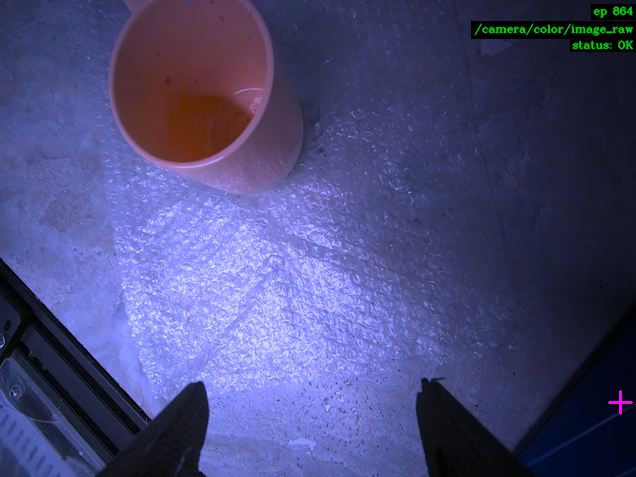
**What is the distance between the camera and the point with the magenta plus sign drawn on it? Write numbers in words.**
Fifteen centimetres.

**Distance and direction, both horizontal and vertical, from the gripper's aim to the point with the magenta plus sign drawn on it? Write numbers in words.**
Eighteen centimetres to the right, then six centimetres down.

